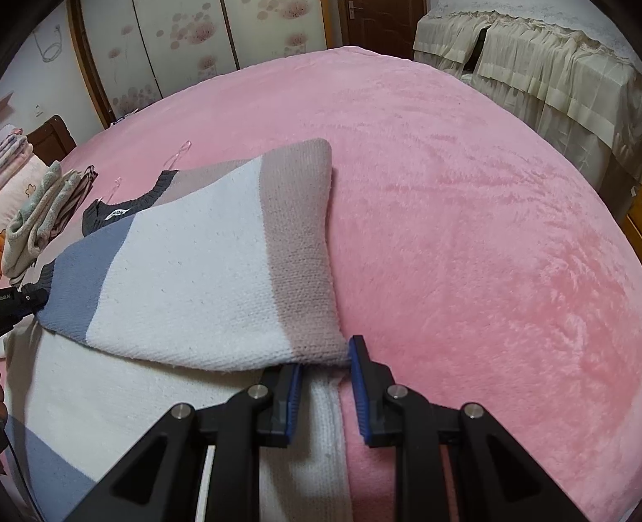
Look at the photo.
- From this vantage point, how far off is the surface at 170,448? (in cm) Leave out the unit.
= 4.6
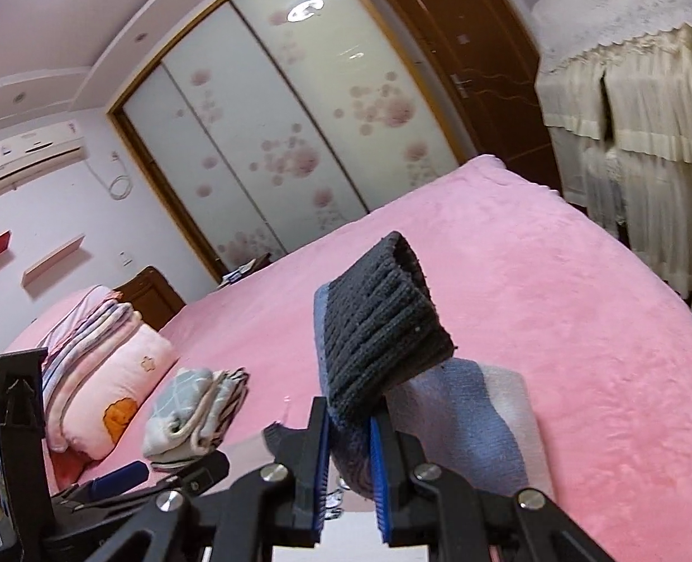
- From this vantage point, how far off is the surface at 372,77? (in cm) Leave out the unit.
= 187.4
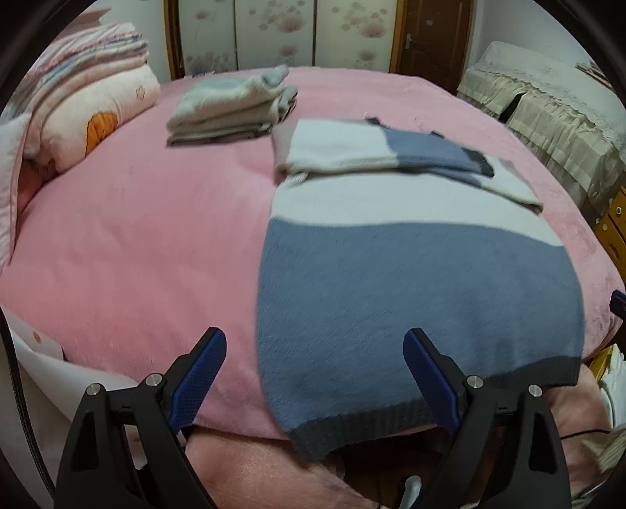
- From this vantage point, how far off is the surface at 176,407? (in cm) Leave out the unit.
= 5.9
